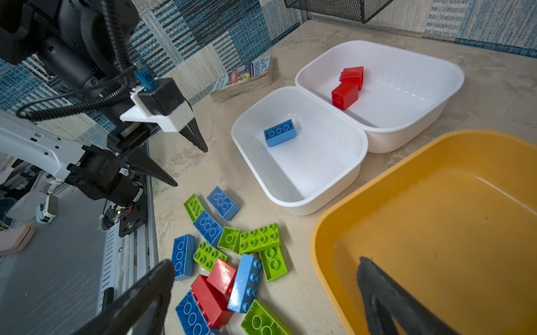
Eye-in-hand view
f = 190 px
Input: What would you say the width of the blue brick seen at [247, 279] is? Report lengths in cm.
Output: Just about 3.1 cm.
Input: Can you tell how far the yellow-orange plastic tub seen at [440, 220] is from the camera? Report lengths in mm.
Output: Somewhere near 230 mm.
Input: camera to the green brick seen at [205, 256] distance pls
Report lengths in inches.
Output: About 12.5 in from the camera.
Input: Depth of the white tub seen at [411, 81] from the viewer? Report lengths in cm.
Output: The camera is 33.2 cm from the white tub seen at [411, 81].
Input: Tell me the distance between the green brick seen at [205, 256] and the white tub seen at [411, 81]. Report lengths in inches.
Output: approx 17.9 in
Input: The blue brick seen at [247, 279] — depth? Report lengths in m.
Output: 0.250 m.
